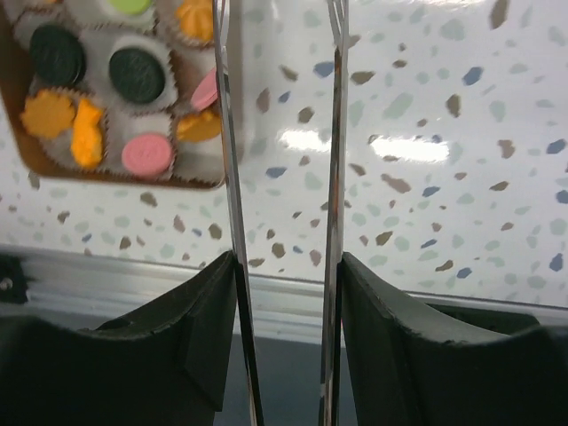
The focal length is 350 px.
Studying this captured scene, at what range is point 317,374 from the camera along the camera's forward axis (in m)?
0.449

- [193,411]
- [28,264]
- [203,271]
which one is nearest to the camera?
[193,411]

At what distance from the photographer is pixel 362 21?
275mm

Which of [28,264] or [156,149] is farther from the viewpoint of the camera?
[28,264]

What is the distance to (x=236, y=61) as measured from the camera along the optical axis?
0.979 feet

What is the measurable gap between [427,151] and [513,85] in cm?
8.3

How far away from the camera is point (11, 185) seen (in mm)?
379

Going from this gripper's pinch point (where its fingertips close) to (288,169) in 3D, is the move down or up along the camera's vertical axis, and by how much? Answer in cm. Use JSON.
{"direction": "up", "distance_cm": 6.5}

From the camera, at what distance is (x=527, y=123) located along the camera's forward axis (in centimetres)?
29.5

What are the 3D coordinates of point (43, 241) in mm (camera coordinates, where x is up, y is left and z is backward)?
(-28, 294, -409)

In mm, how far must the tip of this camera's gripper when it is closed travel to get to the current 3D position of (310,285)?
253

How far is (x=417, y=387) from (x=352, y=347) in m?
0.057

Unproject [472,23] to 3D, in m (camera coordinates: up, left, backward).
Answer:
(0.151, -0.141, -0.268)

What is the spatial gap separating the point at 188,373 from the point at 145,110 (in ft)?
0.952

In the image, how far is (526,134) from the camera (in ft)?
0.982

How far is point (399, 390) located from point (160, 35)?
29.8 cm

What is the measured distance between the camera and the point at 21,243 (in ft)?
1.359

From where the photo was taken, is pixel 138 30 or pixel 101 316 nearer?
pixel 138 30

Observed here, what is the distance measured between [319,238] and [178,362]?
0.302 meters

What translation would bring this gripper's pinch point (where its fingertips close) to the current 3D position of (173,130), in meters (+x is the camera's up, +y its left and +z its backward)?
(0.094, 0.101, -0.154)

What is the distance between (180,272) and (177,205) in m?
0.085

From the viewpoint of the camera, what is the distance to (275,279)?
1.303 ft

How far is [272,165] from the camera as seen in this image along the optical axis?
0.337 meters

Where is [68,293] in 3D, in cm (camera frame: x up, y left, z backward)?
(-9.5, 28.2, -43.9)

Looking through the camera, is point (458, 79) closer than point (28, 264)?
Yes

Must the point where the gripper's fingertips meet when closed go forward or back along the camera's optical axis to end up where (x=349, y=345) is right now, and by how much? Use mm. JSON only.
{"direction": "back", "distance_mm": 27}

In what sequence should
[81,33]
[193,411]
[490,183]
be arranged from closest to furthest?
[193,411]
[81,33]
[490,183]
